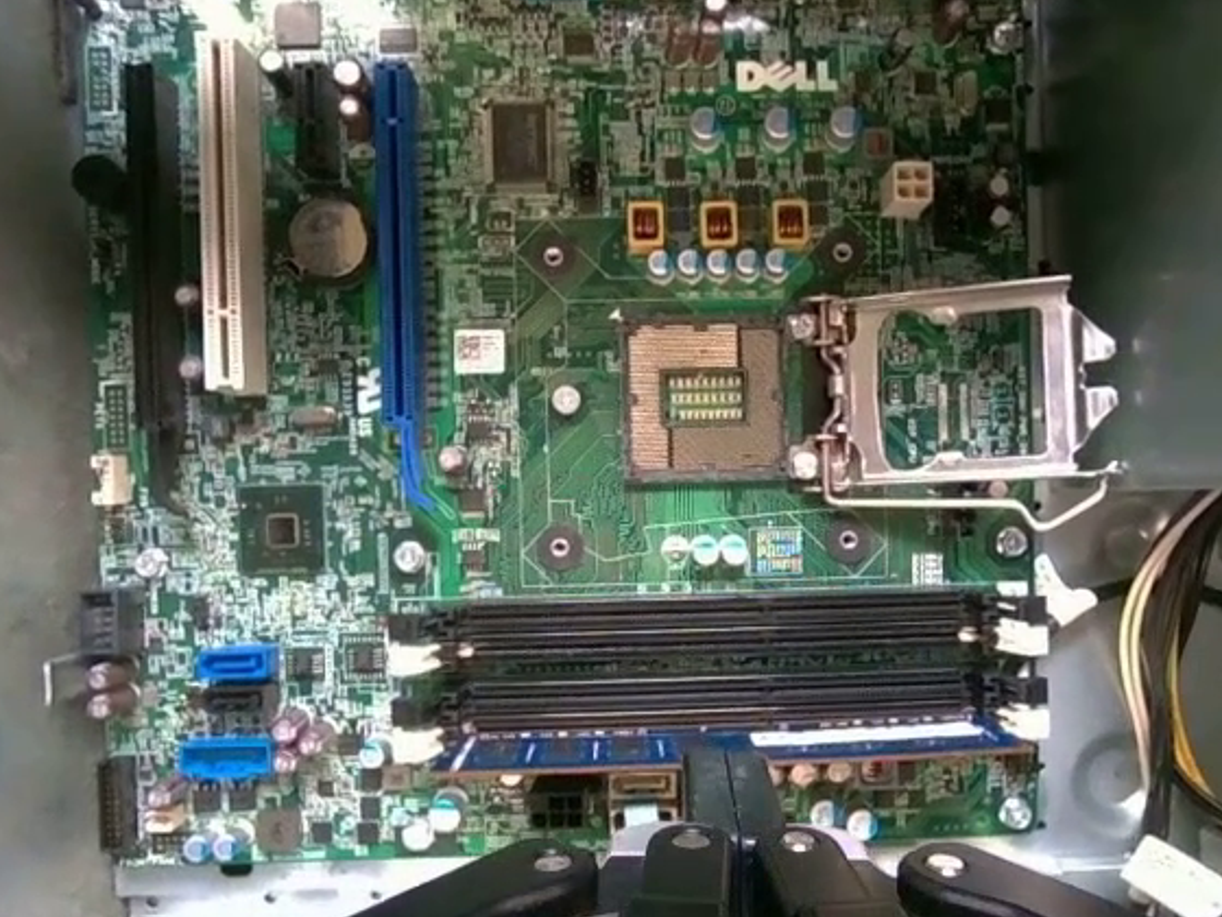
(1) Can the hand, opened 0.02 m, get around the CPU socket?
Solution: No.
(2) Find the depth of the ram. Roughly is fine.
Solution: Somewhere near 0.20 m.
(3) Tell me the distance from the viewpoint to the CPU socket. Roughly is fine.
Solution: It's about 0.22 m away.
